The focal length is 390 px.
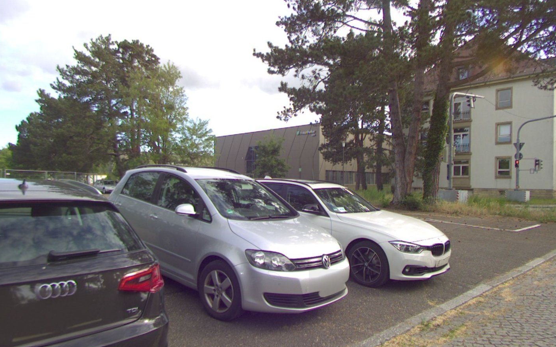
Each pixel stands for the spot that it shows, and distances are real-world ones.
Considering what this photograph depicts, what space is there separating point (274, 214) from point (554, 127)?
4339 centimetres

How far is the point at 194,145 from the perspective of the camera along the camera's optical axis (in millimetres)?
41788

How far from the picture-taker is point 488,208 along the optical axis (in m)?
18.2

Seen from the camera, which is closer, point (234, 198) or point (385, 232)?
point (385, 232)

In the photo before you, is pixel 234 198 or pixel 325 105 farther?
pixel 325 105

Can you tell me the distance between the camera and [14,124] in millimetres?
63893

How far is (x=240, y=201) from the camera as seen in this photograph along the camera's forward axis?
6.31m

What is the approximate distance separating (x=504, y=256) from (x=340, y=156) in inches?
1432

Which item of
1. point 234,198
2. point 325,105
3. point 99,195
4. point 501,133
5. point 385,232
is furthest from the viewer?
point 501,133

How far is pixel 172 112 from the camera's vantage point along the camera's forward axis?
4306cm

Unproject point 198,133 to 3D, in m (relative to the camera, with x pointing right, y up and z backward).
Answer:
(-9.12, 4.42, -44.25)

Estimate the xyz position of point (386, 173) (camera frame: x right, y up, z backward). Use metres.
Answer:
(11.58, -0.04, -43.16)

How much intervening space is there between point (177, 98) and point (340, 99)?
2959 centimetres

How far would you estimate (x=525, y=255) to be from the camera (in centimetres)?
866

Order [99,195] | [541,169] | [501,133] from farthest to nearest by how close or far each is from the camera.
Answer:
[501,133]
[541,169]
[99,195]

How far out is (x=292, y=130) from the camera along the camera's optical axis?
63379 millimetres

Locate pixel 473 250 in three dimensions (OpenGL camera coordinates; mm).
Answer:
(4221, -1605, -8798)

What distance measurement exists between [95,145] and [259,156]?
68.3 feet

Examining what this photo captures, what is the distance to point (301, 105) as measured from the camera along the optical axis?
19.3 meters

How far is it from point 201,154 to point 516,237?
36046mm

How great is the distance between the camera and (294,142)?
63.0m

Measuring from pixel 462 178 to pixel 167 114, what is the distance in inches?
1345

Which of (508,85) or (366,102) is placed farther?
(508,85)
